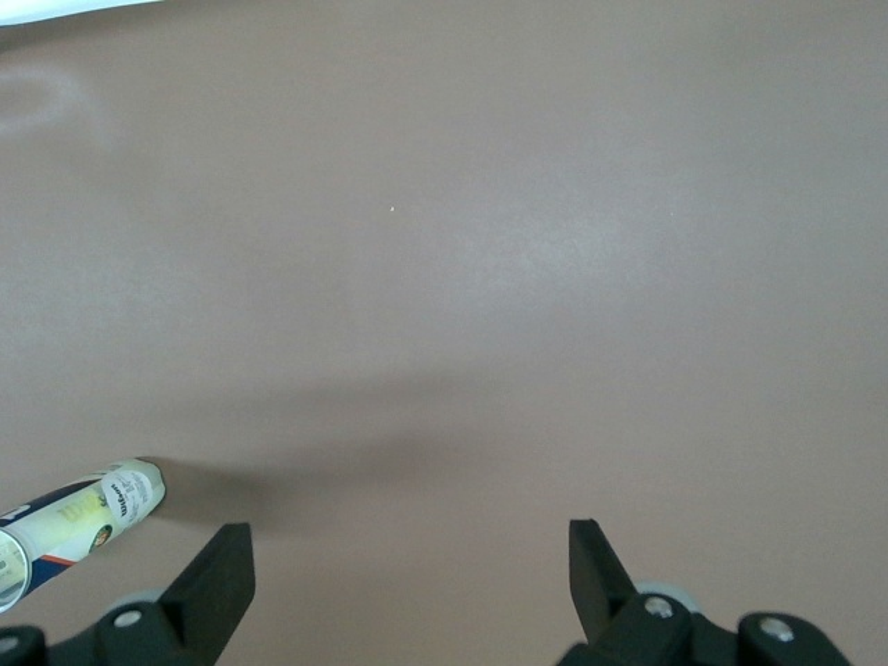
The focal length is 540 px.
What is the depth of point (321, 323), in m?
0.623
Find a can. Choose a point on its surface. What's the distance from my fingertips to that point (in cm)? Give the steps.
Where the fingertips would meet: at (411, 530), depth ≈ 16.4 cm
Can: at (53, 530), depth ≈ 47.8 cm
Ahead = object depth − fingertip depth = 47.8 − 16.4 = 31.4 cm
Right of the fingertips ≈ -34.3 cm
Down from the fingertips ≈ 11.6 cm
Total distance = √(ahead² + right² + down²) = √(31.4² + (-34.3)² + 11.6²) = 47.9 cm
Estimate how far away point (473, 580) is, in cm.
63.0
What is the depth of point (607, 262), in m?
0.601
